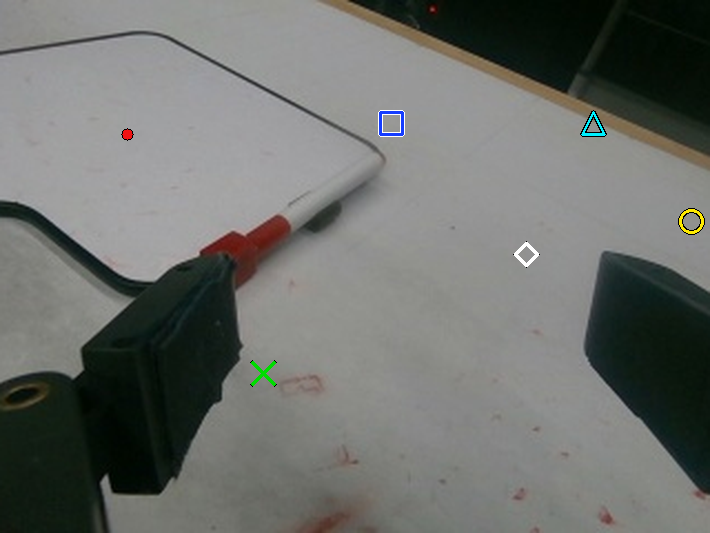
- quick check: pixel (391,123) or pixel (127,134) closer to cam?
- It looks like pixel (127,134) is nearer.
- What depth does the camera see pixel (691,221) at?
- Depth: 29.2 cm.
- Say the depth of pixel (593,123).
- Around 37.8 cm.
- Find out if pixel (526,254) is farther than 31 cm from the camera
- No.
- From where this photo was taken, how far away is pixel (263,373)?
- Somewhere near 16.0 cm.
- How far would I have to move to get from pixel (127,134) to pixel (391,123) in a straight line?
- About 15.5 cm, straight-line.
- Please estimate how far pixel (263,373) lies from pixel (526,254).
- About 14.4 cm.
